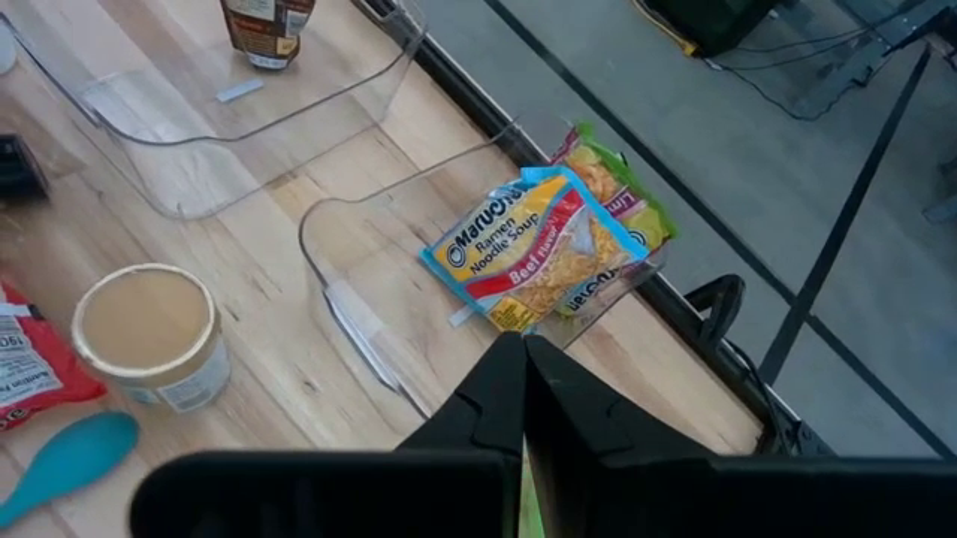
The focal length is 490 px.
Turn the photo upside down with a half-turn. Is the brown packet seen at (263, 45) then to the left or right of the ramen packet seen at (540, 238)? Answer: right
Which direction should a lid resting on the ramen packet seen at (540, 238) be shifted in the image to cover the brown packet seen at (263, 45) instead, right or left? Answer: left
